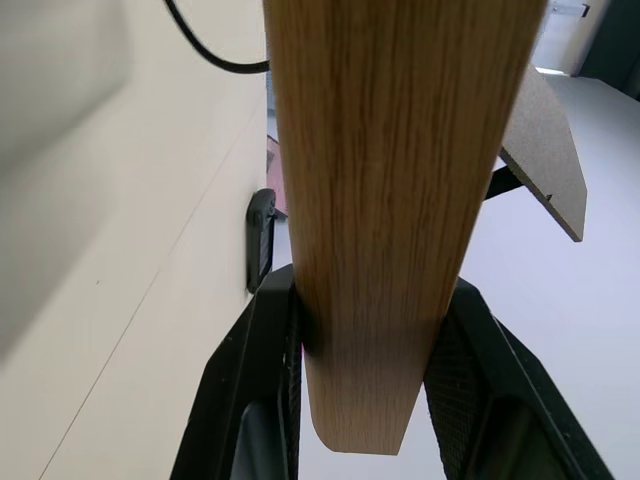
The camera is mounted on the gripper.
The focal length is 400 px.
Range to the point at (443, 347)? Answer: 74 millimeters
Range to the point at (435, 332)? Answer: 74 millimeters
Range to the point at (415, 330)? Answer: 74 millimeters
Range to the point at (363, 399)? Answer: 95 millimeters
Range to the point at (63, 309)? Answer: 216 millimeters
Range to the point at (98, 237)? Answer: 240 millimeters
